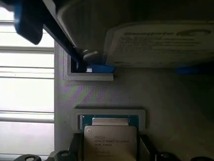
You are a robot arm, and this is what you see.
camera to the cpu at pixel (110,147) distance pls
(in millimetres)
Approximately 150 millimetres.
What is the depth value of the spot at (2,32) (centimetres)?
Close to 16.7 centimetres.
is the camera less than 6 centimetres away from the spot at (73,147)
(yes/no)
no
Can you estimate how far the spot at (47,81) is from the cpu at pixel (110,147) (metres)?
Straight line: 0.077 metres.
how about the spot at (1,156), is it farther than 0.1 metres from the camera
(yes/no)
yes
